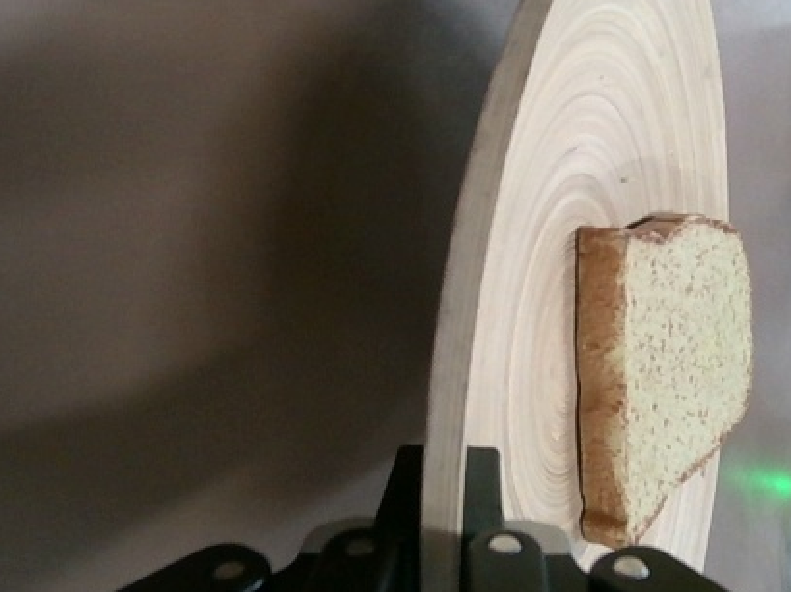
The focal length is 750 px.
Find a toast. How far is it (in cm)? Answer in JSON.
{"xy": [666, 365], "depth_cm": 28.1}
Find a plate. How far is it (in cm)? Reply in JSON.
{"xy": [614, 134], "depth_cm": 26.7}
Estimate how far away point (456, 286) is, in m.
0.13
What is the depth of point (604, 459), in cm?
25.5
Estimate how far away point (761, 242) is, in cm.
74.7
